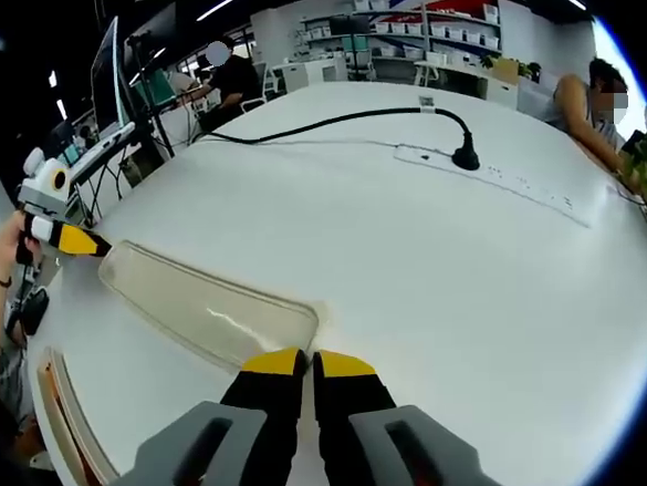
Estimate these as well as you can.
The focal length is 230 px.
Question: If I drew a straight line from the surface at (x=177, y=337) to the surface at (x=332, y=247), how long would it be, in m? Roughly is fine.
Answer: ~0.13 m

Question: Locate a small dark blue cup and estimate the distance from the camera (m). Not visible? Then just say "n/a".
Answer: n/a

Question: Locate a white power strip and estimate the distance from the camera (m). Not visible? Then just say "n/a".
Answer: (x=501, y=177), 0.22 m

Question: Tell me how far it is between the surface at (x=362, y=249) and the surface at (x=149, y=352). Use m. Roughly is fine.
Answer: ~0.18 m

